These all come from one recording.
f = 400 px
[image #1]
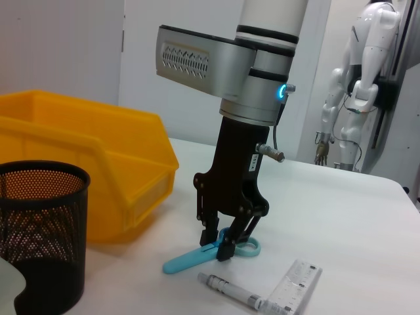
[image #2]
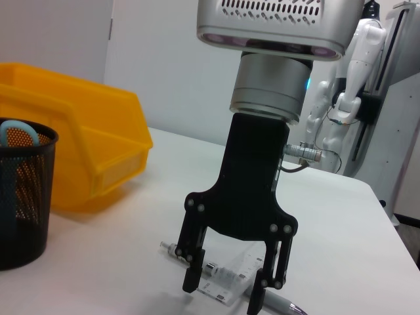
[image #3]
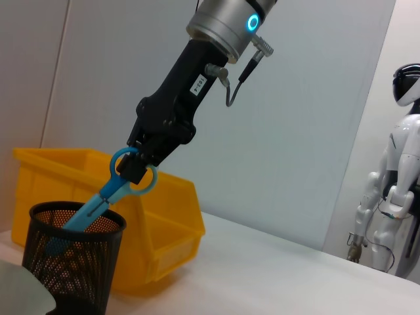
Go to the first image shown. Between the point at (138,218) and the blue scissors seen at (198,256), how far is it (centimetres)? 7.3 centimetres.
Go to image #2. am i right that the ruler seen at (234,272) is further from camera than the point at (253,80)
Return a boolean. True
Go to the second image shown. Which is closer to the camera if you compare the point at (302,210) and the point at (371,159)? The point at (302,210).
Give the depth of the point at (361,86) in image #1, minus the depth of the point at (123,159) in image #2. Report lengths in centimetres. 136.3 centimetres.
